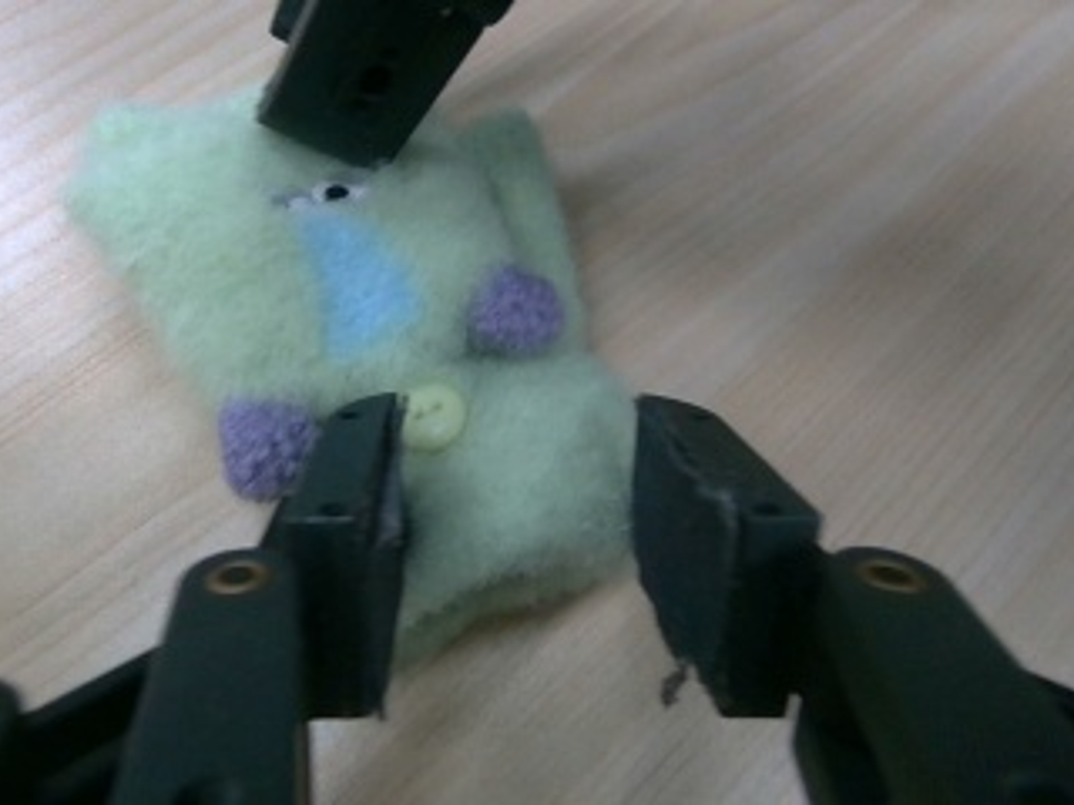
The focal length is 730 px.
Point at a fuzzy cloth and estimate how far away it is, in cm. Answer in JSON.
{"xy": [337, 283], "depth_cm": 11.6}
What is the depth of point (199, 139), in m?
0.13
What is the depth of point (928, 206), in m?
0.15
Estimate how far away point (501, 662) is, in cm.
11.1
